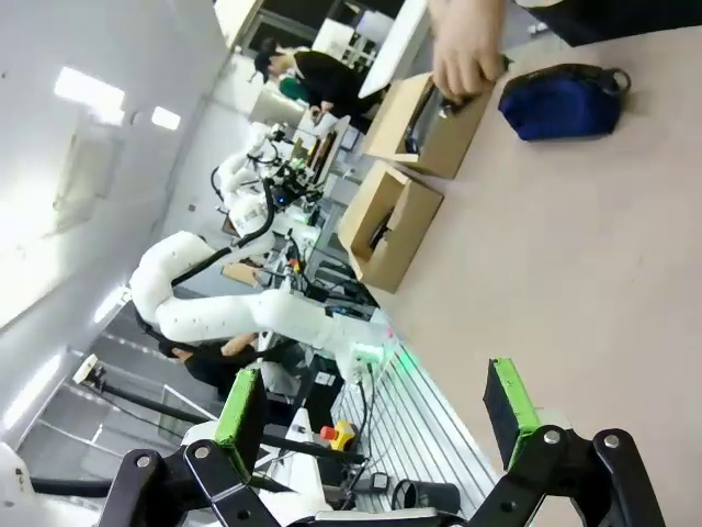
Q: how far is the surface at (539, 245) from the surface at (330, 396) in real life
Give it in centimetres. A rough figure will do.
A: 214 cm
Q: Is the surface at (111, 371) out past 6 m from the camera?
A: No
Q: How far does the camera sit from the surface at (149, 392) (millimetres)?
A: 3882 mm
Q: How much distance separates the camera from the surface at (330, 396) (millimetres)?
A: 2434 mm
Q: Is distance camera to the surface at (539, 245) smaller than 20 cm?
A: No
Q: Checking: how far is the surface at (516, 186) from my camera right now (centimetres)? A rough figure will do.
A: 58 cm
